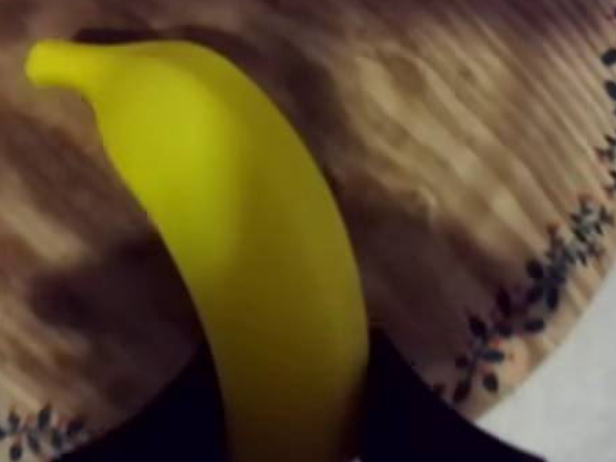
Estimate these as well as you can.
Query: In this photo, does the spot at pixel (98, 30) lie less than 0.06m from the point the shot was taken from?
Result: no
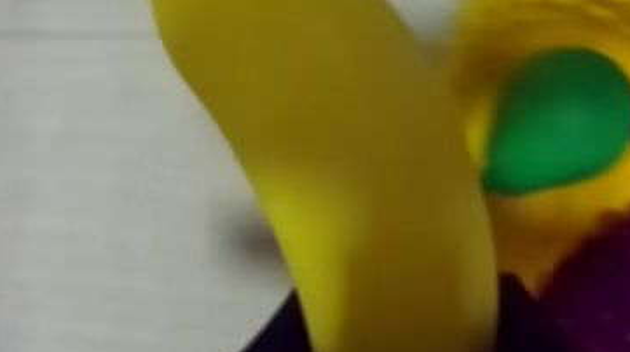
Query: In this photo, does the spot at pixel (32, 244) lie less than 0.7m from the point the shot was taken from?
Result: yes
